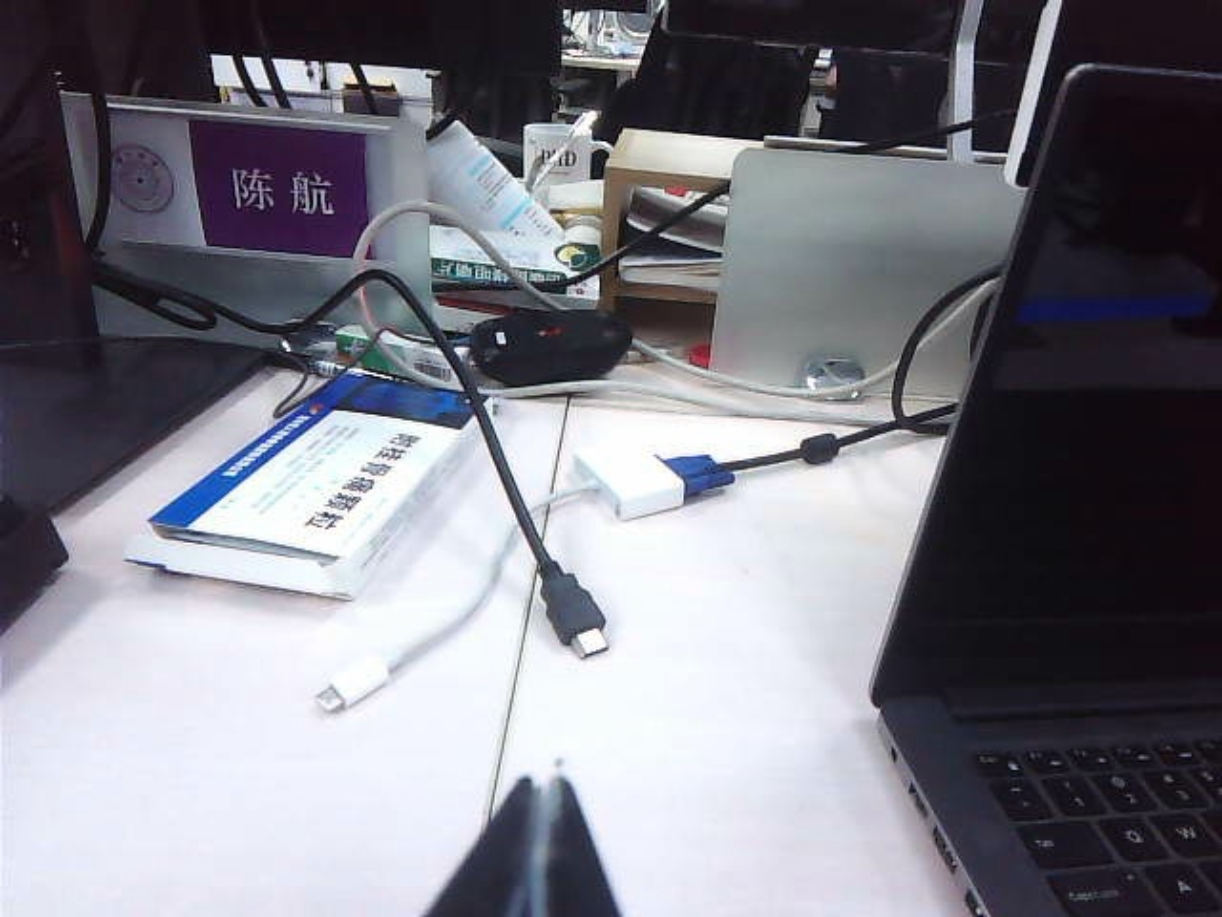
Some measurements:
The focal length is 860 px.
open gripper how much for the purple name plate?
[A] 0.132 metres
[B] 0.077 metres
[B]
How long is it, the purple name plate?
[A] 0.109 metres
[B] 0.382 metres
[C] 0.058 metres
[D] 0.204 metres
[A]
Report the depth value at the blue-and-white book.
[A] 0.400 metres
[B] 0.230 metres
[A]
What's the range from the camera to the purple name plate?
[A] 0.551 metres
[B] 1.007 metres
[A]
